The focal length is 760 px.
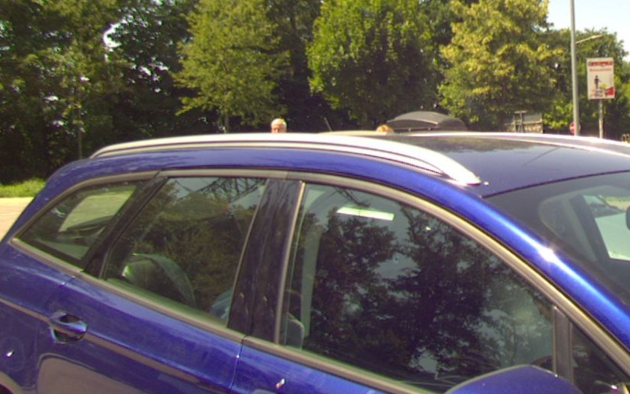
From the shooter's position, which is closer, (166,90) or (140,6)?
(166,90)

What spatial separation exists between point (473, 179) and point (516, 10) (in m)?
22.0

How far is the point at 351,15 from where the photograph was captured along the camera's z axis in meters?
35.2

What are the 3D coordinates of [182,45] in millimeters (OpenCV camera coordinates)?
(-6574, -7606, 40432)

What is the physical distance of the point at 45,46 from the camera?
93.3 ft

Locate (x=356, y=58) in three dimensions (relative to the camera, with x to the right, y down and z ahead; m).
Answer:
(1.96, -6.12, 34.30)

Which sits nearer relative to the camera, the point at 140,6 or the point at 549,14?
the point at 549,14

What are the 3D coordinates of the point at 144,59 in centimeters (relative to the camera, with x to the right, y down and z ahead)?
(-819, -668, 3957)

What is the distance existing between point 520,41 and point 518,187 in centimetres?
2246

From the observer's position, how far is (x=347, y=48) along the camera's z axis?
3504cm

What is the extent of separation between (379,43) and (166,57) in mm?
11154

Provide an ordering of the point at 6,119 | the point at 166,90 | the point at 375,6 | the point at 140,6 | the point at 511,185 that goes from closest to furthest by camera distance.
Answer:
the point at 511,185 → the point at 6,119 → the point at 375,6 → the point at 166,90 → the point at 140,6

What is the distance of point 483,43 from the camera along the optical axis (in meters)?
23.0

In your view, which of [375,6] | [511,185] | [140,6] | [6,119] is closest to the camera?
[511,185]

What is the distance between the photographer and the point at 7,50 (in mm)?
27484

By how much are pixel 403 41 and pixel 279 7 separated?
47.8ft

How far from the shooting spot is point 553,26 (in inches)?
905

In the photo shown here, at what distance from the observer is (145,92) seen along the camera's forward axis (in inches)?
1611

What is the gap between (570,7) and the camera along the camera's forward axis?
25416mm

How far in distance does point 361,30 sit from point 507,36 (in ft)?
40.3

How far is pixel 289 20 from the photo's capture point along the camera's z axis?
46255 millimetres

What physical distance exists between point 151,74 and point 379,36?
45.2 feet
